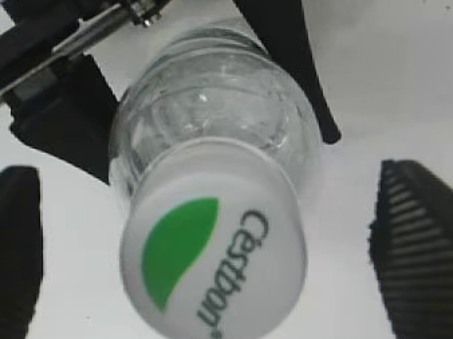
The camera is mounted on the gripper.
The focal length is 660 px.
tool tip to the cap at (x=213, y=261), distance please
=> Around 16 millimetres, I'd say.
